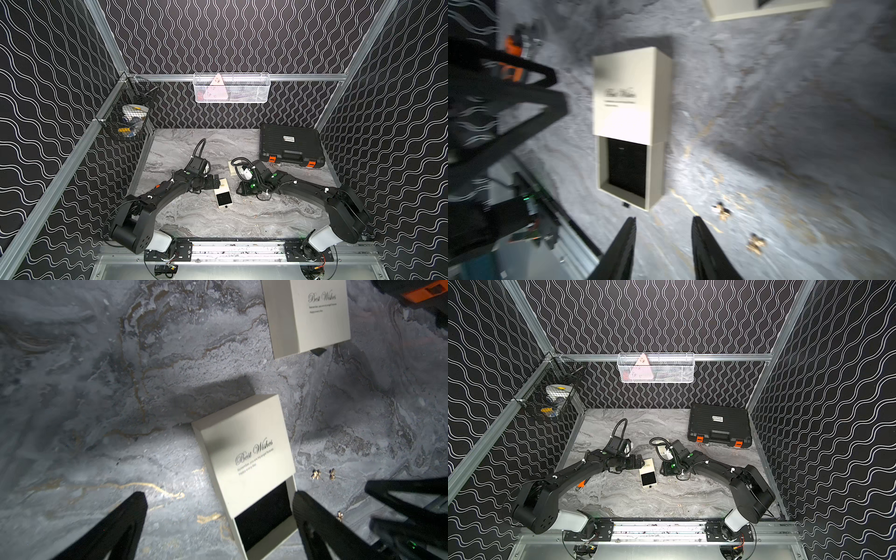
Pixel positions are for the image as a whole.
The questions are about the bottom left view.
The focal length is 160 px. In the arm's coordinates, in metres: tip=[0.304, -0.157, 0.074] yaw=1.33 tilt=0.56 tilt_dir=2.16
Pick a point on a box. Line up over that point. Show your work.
Box: pixel (254, 460)
Going straight down, the gripper lands at: (195, 462)
Offset right in the image ≈ 0.043 m
Offset up in the image ≈ 0.008 m
Image right, in the arm's axes = (cos(yaw), sin(yaw)) = (cos(1.33), sin(1.33)) = (0.238, 0.971)
Image up, in the arm's axes = (-sin(yaw), cos(yaw)) = (-0.971, 0.238)
Move = offset right × image right + offset up × image up = 0.043 × (0.238, 0.971) + 0.008 × (-0.971, 0.238) = (0.002, 0.044) m
Goal = tip + move = (0.304, -0.157) + (0.002, 0.044) = (0.306, -0.113) m
Length of the move = √(0.002² + 0.044²) = 0.044 m
Lined up before moving (within 0.02 m)? 0.044 ≥ 0.02, so no
